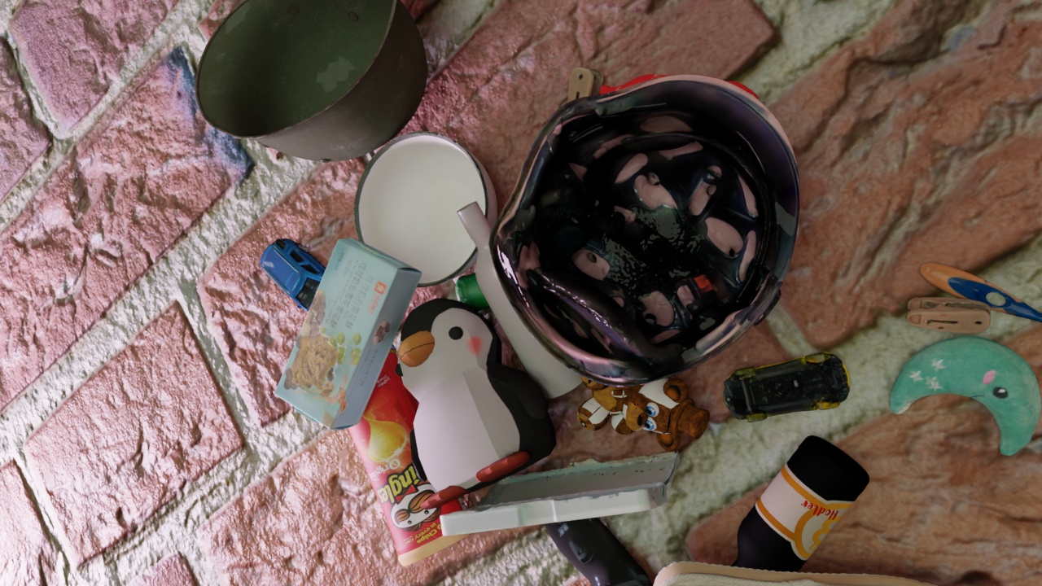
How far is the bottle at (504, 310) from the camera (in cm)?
70.2
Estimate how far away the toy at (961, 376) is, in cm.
59.6
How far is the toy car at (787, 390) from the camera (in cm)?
65.2
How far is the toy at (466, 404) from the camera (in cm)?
72.5
